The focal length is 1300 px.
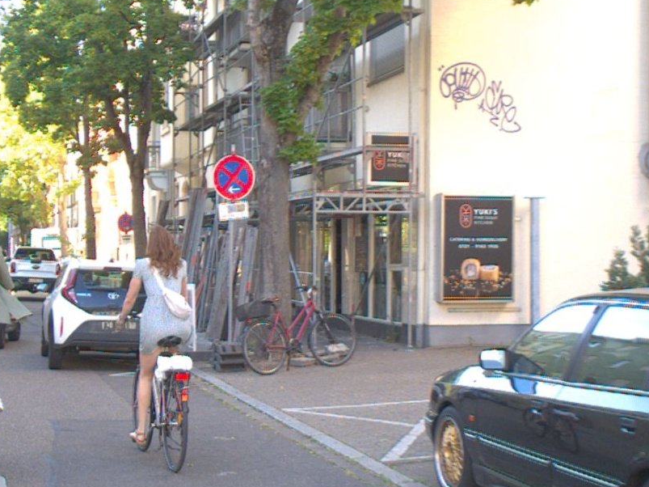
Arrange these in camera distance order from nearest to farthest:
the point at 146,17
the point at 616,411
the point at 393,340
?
the point at 616,411 < the point at 393,340 < the point at 146,17

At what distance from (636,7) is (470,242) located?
466 cm

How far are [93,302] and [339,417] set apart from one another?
6.09 m

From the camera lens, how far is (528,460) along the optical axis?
295 inches

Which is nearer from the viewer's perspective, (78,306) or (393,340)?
(78,306)

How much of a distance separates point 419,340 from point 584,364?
44.0 feet

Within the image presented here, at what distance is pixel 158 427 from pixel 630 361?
4488 mm

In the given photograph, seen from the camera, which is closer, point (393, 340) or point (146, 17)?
point (393, 340)

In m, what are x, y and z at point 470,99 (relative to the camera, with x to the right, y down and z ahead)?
(2.28, -2.15, 20.67)

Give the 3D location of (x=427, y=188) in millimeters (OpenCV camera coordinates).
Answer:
(1617, -819, 20663)

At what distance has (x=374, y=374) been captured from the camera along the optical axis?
1699cm

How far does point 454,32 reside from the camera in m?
20.6

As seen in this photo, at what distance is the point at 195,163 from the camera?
135 feet

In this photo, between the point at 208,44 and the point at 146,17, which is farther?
the point at 208,44

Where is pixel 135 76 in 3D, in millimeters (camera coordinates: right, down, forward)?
(-4736, -3981, 32495)

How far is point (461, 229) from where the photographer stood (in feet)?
66.7

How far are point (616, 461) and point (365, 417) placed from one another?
21.5ft

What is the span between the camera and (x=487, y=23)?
20.7 m

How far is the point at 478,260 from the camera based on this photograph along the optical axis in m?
20.4

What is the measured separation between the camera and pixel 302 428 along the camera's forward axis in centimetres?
1227

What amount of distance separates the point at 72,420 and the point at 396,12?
9046mm

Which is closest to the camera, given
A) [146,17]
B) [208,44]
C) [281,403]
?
[281,403]

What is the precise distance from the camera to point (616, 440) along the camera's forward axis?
261 inches
